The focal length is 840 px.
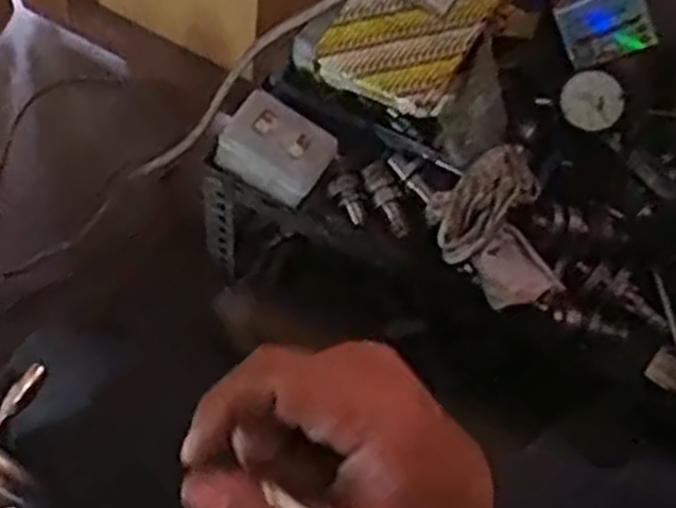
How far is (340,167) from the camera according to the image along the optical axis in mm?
766

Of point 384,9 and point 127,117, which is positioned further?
point 127,117

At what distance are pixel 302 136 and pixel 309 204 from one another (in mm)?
74

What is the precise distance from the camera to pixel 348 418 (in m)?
0.281

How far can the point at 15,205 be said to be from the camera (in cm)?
121.8

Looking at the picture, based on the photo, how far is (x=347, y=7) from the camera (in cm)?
72.7

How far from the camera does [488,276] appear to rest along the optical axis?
2.321ft

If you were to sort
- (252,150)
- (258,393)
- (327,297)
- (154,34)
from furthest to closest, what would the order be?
(154,34), (327,297), (252,150), (258,393)

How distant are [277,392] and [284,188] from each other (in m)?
0.453

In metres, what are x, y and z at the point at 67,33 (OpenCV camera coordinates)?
(-0.445, -0.364, 1.365)

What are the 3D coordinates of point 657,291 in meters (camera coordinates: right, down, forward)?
(0.254, 0.033, 0.739)

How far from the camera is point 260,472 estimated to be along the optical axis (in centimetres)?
29.3

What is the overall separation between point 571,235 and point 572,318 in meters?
0.067

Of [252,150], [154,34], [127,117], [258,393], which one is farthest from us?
[154,34]

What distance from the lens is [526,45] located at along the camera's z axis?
77.4 cm

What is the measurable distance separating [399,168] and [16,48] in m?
0.887

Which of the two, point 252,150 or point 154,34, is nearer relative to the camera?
point 252,150

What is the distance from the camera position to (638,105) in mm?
787

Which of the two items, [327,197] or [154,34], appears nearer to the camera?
[327,197]

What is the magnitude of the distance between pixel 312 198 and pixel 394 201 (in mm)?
71

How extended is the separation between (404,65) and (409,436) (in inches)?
18.67

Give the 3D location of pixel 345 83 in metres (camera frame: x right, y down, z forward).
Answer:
(0.003, -0.138, 0.710)

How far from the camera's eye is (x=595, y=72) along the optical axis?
0.750 metres
